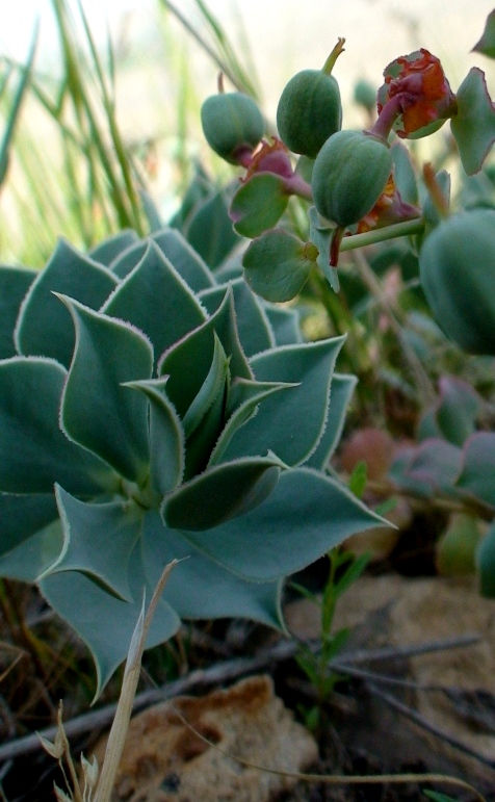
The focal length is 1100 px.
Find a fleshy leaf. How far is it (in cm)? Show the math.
Position in the image: (287, 526)
Edge pixels: (208, 555), (360, 501)
Size in the image = sqrt((360 - 208)**2 + (555 - 501)**2) = 161 px
True size ~ 1.6 cm
Distance = focal length * true size / size in the image = 1100 * 1.6 / 161 = 10.9 cm
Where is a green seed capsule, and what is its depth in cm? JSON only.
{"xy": [349, 176], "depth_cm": 8.5}
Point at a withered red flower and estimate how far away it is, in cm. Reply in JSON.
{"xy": [416, 95], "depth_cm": 9.2}
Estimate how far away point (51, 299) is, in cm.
11.6
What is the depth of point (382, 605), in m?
0.145
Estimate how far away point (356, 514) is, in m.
0.107
